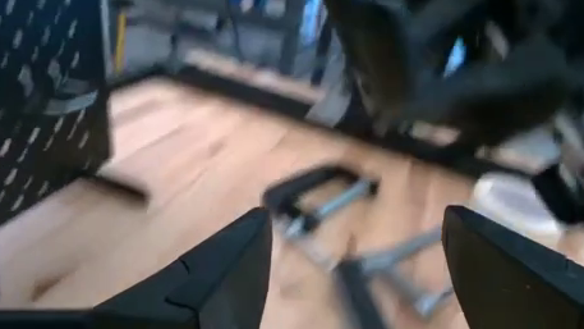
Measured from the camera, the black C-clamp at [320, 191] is 0.514 m away.
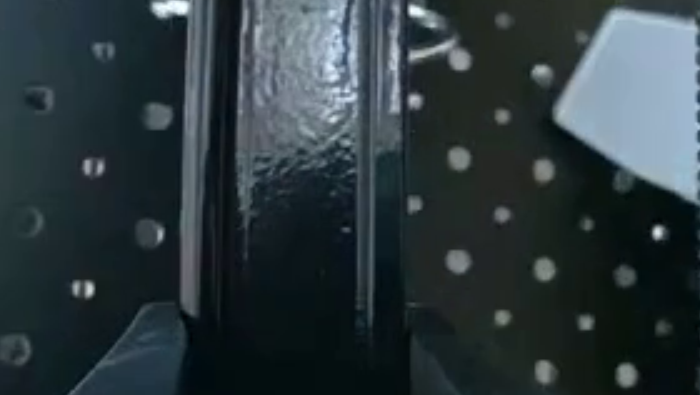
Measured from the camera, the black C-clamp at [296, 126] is 0.102 m away.
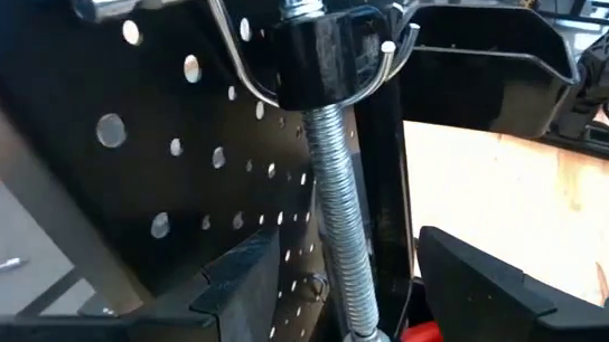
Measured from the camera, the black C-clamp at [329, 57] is 0.094 m away.
